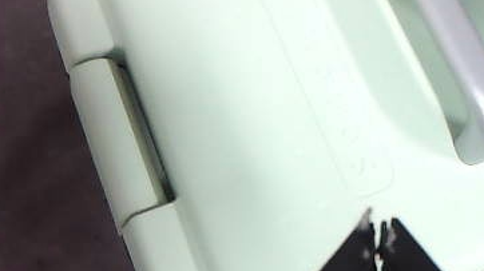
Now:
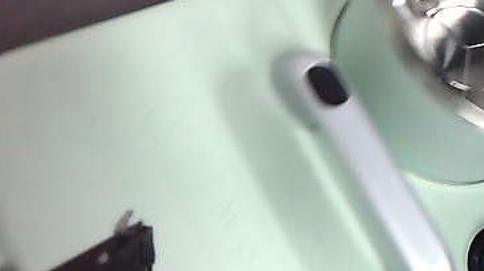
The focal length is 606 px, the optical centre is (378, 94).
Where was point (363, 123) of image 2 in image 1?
out of view
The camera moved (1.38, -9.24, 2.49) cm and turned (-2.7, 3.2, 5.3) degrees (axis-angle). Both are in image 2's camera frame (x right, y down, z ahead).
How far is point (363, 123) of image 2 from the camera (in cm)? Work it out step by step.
Same point in image 1: out of view, so can't triangulate
Depth by eye: about 28.1 cm
